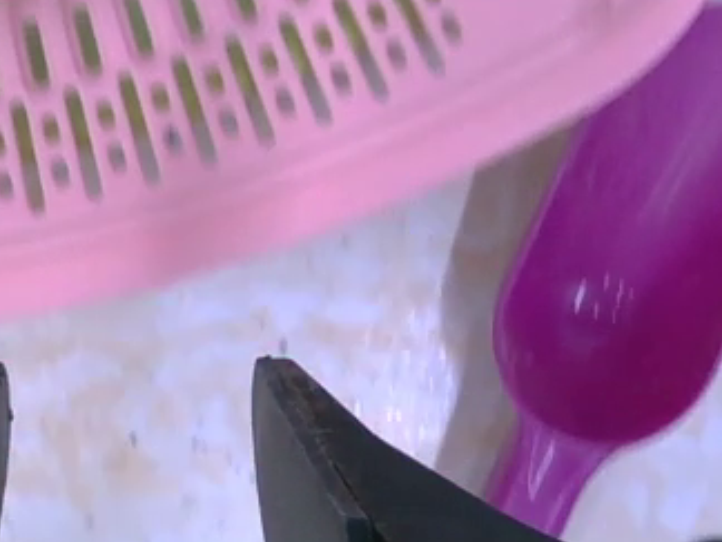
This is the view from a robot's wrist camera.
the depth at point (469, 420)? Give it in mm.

319 millimeters

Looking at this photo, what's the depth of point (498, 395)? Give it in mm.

320 millimeters

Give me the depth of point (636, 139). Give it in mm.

277 millimeters

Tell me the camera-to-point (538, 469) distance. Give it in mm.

282 millimeters

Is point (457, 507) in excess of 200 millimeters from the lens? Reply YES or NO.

NO

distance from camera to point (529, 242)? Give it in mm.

279 millimeters

